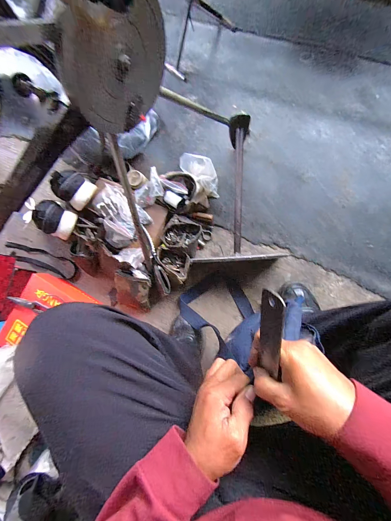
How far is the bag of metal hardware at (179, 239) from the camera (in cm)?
68.0
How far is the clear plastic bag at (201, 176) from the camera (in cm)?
69.0
